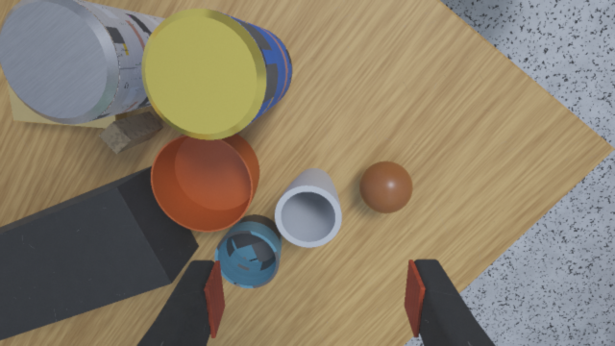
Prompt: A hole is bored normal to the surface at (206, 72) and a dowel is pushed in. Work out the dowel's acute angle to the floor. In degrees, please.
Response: 90 deg

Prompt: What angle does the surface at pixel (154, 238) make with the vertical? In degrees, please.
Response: 0 deg

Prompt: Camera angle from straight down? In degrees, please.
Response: 18 deg

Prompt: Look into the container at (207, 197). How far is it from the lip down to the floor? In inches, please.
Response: 1.5 in

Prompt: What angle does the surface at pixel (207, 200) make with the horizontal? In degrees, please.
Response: 0 deg

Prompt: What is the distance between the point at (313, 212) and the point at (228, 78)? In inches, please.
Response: 6.1 in

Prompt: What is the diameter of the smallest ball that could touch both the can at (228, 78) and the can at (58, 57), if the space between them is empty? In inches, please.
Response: 0.5 in

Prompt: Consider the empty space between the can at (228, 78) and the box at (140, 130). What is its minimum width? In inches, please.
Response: 2.4 in

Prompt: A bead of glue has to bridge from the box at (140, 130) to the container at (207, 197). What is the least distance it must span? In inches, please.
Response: 0.7 in

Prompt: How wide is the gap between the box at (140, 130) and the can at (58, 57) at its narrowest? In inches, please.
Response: 0.4 in

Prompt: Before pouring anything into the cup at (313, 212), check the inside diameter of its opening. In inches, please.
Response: 1.5 in

